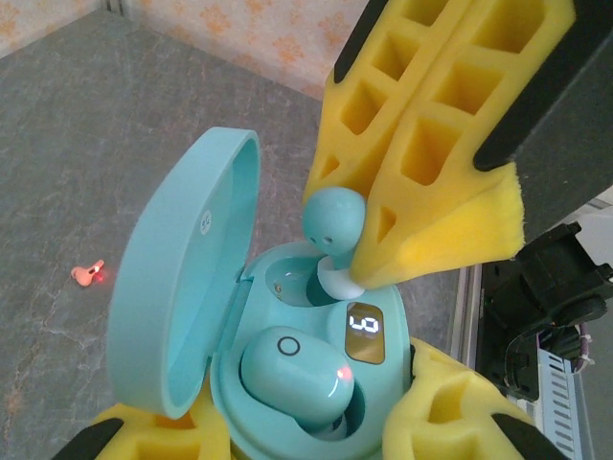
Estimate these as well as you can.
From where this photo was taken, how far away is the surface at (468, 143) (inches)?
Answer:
2.6 inches
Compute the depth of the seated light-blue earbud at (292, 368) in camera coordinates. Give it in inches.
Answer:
2.6 inches
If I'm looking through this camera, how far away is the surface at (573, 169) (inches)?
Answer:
2.8 inches
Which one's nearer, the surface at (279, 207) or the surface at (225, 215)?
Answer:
the surface at (225, 215)
